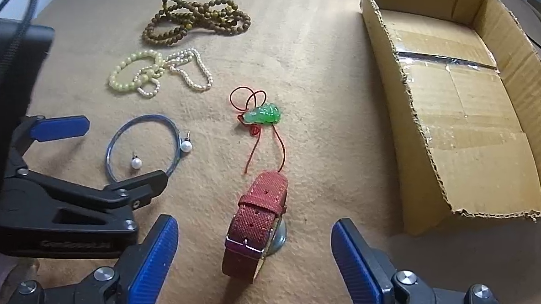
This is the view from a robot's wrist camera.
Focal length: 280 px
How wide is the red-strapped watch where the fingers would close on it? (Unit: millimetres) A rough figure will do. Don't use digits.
Twenty-one millimetres
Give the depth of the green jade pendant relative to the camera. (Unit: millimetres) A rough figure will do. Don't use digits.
Two hundred fifteen millimetres
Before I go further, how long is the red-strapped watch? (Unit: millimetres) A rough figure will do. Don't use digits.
Sixty-two millimetres
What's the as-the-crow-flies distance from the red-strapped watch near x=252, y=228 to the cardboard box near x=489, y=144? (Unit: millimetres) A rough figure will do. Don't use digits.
Two hundred nine millimetres
